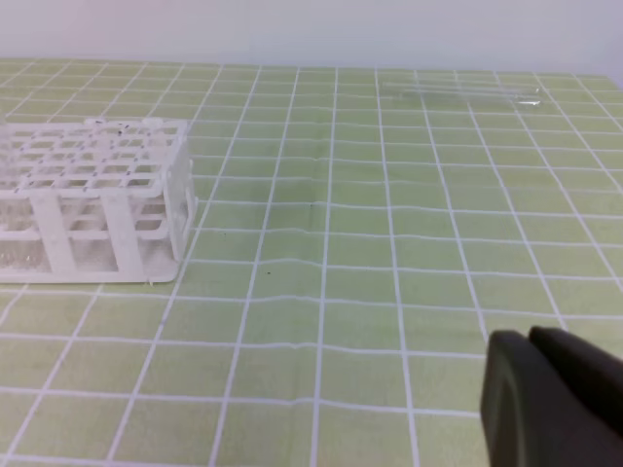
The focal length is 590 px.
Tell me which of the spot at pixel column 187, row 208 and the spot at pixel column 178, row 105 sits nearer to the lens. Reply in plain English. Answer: The spot at pixel column 187, row 208 is nearer.
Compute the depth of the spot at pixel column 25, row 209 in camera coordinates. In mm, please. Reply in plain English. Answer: The spot at pixel column 25, row 209 sits about 346 mm away.
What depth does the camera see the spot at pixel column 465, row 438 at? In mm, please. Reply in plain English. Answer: Roughly 275 mm.
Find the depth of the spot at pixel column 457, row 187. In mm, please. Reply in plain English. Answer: It's 476 mm away.
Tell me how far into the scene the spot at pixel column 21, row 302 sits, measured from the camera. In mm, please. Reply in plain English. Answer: Maybe 356 mm.
